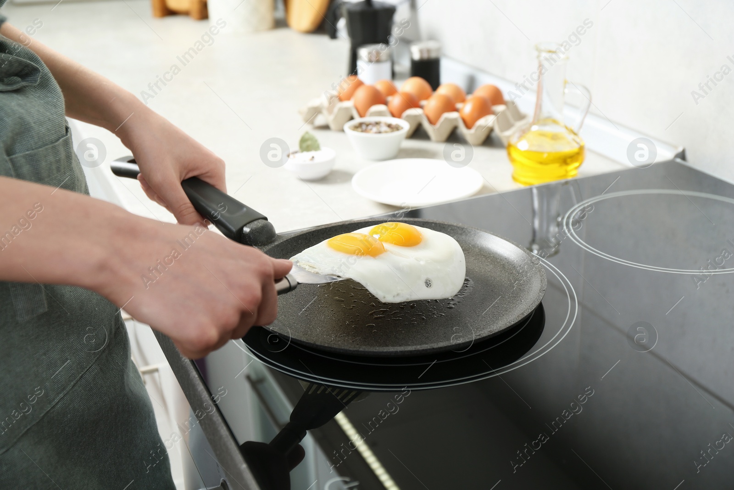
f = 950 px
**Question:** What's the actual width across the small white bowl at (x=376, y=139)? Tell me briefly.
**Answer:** Something like 6.8 cm.

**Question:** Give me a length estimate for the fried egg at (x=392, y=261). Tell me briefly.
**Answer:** Approximately 14.2 cm.

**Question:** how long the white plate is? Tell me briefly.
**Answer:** Roughly 14.9 cm.

